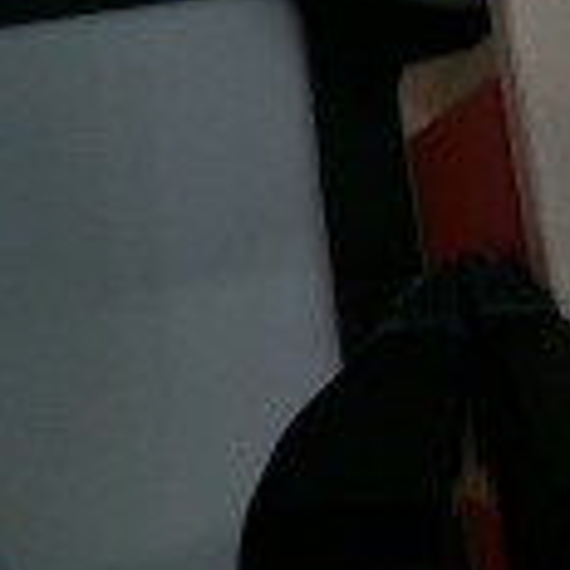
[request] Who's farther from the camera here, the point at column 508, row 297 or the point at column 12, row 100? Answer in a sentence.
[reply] Out of the point at column 508, row 297 and the point at column 12, row 100, the one further from the camera is the point at column 12, row 100.
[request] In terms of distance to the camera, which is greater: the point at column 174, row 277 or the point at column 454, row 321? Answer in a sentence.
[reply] Between the point at column 174, row 277 and the point at column 454, row 321, the greater distance from the camera belongs to the point at column 174, row 277.
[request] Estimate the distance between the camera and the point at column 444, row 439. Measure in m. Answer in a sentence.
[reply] Judging by eye, the point at column 444, row 439 is 0.085m from the camera.
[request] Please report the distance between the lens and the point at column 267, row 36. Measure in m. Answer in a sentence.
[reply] The estimated depth of the point at column 267, row 36 from the camera is 0.250m.
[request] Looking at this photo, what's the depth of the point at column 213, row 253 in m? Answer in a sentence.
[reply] The estimated depth of the point at column 213, row 253 from the camera is 0.253m.
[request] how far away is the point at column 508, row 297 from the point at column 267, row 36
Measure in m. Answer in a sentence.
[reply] Between the point at column 267, row 36 and the point at column 508, row 297, the distance is 0.153m.
